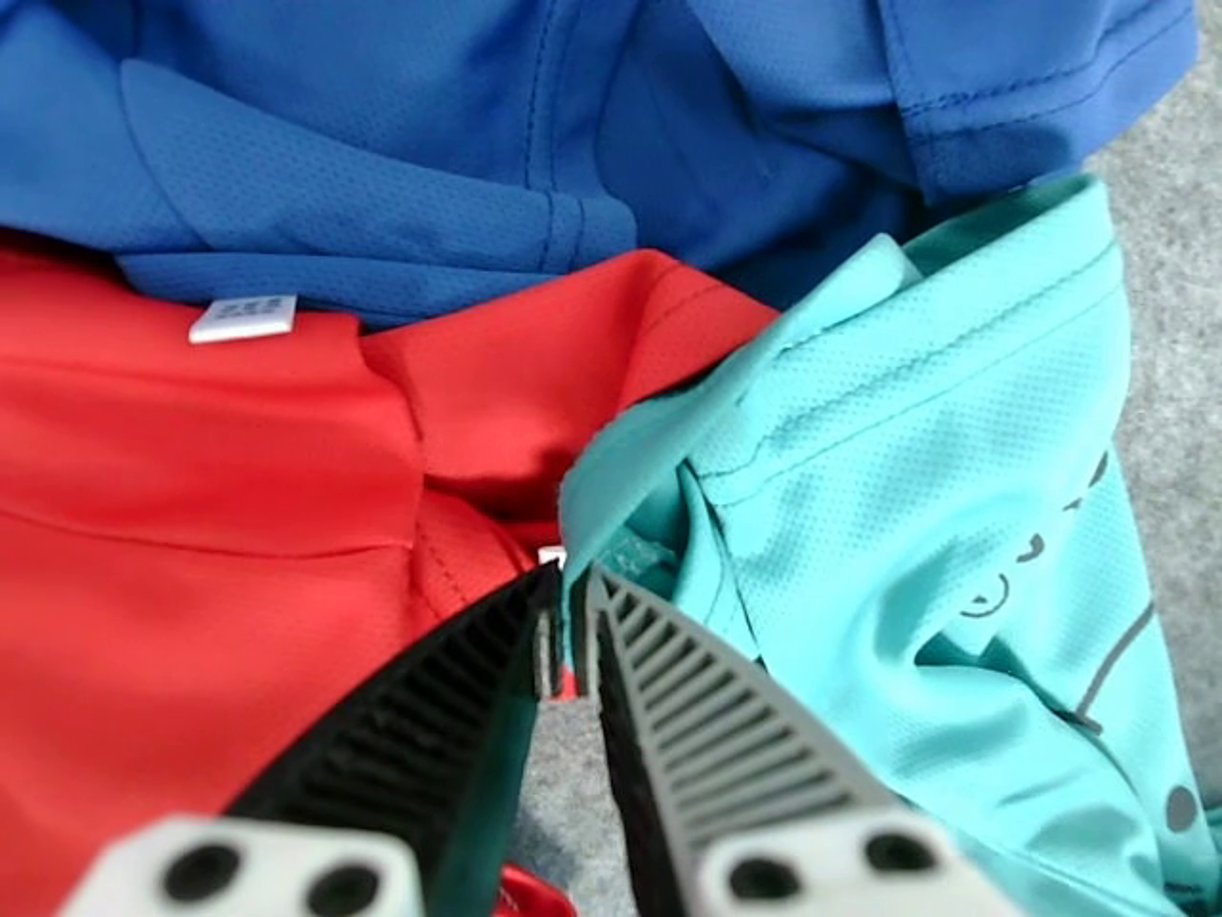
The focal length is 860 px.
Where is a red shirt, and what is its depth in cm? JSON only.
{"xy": [212, 518], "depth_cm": 13.1}
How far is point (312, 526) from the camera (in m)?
0.132
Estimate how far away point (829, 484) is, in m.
0.148
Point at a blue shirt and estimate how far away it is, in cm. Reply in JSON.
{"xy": [478, 113], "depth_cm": 15.1}
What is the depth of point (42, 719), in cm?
12.3
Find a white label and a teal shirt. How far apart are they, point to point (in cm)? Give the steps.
White label: at (245, 318), depth ≈ 12.8 cm
Teal shirt: at (917, 495), depth ≈ 14.9 cm
Gap across the image ≈ 11.0 cm
Depth gap = 14.9 − 12.8 = 2.1 cm
Total distance = √(gap across the image² + depth gap²) = √(11.0² + 2.1²) = 11.2 cm
